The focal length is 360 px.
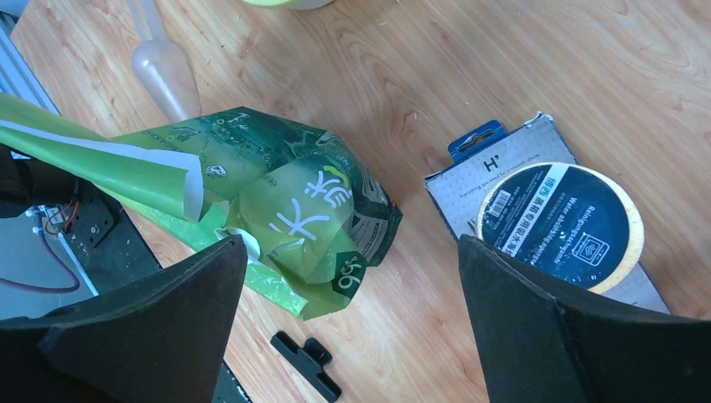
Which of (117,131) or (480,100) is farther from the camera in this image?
(117,131)

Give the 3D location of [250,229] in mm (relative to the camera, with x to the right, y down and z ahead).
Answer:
(-57, 17, 202)

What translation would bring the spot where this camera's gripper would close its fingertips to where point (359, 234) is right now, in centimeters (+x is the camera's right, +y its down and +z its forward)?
(1.1, 0.7, 10.9)

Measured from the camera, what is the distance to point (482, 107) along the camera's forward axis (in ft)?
1.103

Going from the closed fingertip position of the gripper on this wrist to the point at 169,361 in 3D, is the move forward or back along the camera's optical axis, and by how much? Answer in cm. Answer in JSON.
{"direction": "back", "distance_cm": 7.0}

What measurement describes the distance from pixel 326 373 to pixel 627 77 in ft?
1.356

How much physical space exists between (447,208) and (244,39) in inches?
11.77

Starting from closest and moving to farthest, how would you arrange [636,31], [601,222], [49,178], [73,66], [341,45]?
[601,222] → [636,31] → [341,45] → [49,178] → [73,66]

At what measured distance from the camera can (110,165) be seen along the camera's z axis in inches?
5.27

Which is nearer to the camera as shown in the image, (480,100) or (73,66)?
(480,100)

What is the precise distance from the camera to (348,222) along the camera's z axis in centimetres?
24.0

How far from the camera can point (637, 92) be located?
29.6 centimetres

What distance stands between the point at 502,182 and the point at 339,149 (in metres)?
0.130

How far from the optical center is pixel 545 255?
10.29 inches

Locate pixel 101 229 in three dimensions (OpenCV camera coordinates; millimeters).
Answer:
(-351, 42, 499)

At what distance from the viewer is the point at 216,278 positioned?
11.0cm

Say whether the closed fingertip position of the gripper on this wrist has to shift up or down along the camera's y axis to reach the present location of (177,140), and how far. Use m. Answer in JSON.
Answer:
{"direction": "up", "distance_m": 0.060}

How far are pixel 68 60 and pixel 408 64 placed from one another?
491mm

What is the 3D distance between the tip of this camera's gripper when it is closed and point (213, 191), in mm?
106

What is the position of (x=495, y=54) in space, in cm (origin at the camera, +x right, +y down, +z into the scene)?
(13.2, -13.3, 32.9)

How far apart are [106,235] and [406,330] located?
0.430m

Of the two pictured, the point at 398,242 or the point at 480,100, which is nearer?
the point at 480,100

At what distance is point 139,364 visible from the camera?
6.8 cm

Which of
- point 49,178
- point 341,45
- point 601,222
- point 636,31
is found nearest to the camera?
point 601,222

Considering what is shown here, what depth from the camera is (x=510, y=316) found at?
0.290 ft

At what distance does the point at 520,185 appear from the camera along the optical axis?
0.265m

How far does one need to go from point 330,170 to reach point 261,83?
215 millimetres
